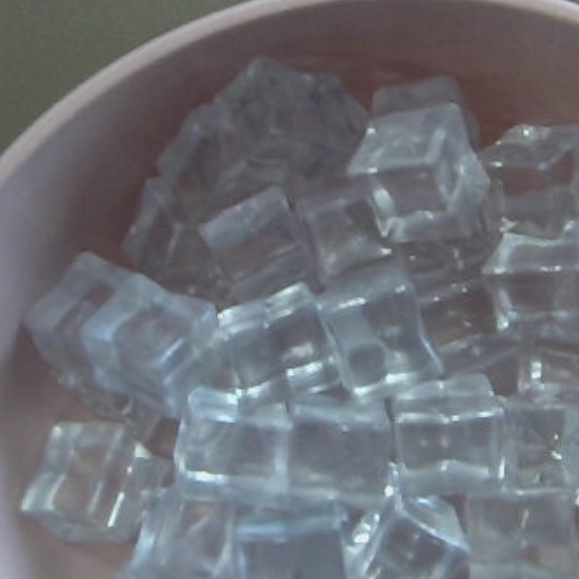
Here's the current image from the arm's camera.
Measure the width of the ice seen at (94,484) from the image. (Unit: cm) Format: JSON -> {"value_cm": 2.9}
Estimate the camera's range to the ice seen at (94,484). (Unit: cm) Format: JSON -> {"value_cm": 20.0}
